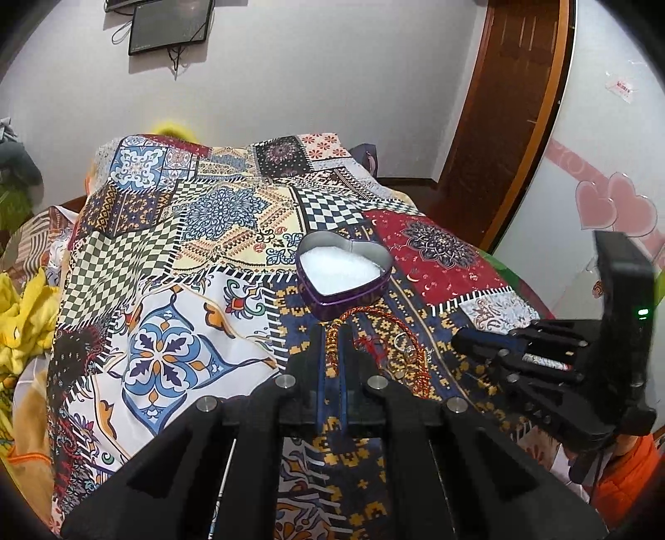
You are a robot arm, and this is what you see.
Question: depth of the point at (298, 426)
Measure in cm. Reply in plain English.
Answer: Looking through the camera, the point at (298, 426) is about 7cm away.

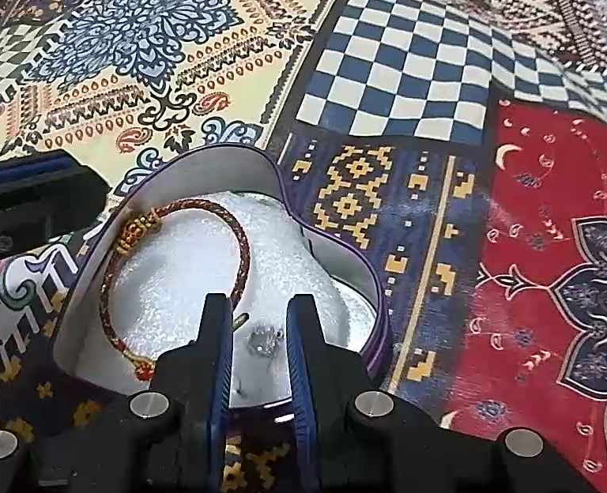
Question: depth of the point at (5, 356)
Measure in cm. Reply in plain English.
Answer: Looking through the camera, the point at (5, 356) is about 16cm away.

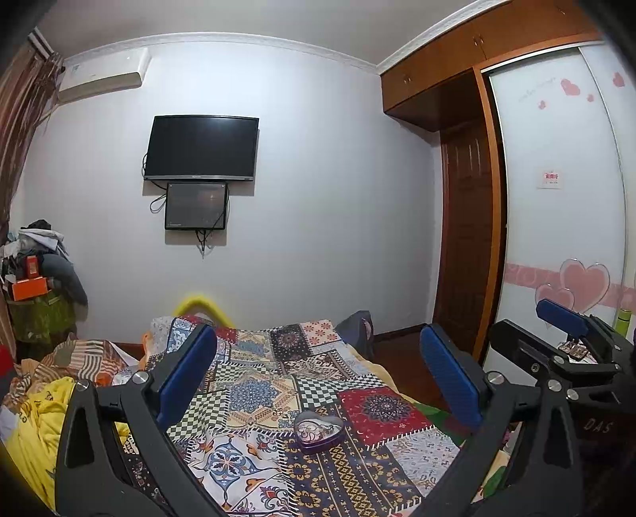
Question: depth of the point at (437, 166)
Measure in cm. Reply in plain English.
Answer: Looking through the camera, the point at (437, 166) is about 209cm away.

